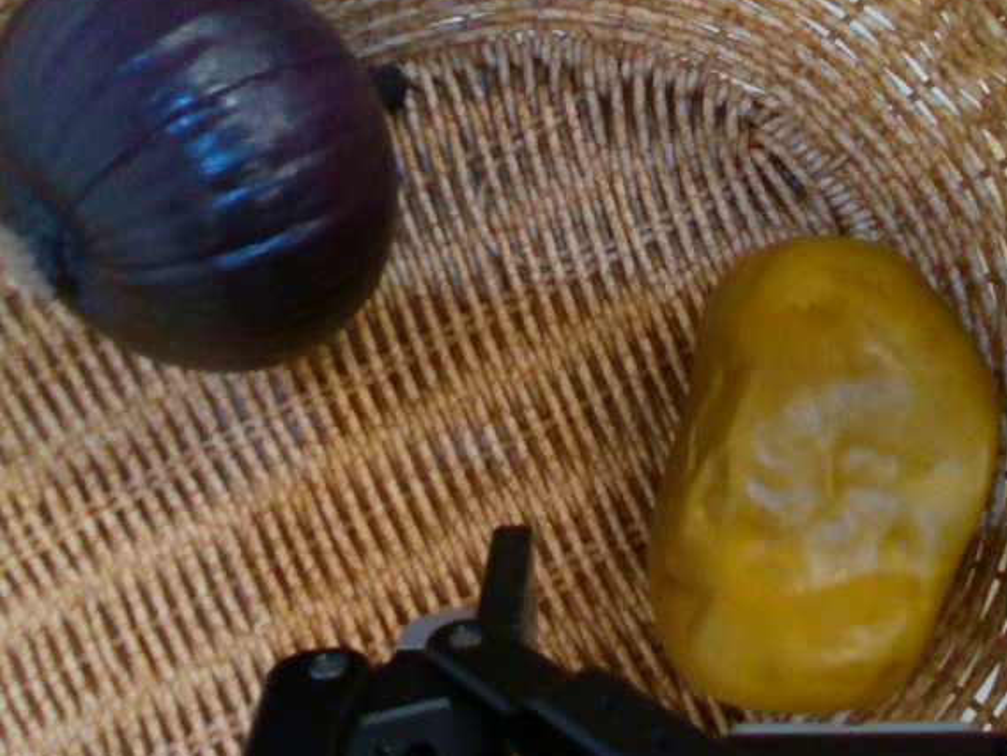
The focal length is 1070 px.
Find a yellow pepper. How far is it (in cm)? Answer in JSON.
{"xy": [827, 484], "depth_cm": 19.1}
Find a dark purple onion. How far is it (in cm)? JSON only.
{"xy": [199, 167], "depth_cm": 16.7}
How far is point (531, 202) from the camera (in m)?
0.246
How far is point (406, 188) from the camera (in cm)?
24.6
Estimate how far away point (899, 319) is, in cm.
19.4
